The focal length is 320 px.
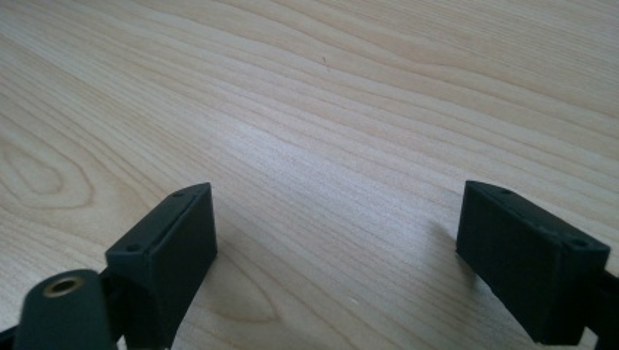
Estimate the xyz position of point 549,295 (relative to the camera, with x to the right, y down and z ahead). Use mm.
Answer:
(46, 23, 60)

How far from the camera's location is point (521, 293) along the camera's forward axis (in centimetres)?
6.7

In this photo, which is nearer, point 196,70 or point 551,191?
point 551,191

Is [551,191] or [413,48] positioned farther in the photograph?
[413,48]

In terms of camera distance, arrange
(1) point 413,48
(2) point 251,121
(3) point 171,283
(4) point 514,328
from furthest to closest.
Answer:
1. (1) point 413,48
2. (2) point 251,121
3. (4) point 514,328
4. (3) point 171,283

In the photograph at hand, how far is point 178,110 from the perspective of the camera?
0.131 metres

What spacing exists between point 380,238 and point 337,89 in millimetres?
67

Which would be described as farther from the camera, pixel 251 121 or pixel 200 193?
pixel 251 121

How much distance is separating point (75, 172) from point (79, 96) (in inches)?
1.55

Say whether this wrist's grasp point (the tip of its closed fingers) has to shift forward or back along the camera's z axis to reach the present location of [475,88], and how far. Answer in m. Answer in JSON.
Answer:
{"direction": "forward", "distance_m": 0.024}

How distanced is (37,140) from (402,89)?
0.149m

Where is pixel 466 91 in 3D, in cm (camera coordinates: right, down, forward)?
(6.8, -3.6, 13.6)

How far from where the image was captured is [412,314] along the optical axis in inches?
3.63

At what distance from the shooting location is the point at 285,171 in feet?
0.379

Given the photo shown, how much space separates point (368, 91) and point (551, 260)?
9.5cm

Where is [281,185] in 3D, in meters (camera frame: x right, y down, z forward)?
(-0.010, 0.004, 0.112)

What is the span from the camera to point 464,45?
150 millimetres

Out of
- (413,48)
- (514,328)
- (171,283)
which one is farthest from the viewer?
(413,48)

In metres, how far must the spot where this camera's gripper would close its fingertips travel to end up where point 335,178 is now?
0.005

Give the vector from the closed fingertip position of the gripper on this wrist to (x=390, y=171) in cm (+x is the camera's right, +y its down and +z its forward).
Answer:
(2.1, -0.8, 0.2)

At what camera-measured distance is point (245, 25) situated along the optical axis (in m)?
0.158

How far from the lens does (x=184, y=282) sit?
0.070m

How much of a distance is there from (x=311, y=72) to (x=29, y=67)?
5.06 inches

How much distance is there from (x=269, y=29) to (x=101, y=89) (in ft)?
0.266

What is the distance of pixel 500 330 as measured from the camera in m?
0.091

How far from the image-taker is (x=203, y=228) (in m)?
0.080

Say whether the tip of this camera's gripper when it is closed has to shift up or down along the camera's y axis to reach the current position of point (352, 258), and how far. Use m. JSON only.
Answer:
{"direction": "down", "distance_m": 0.020}
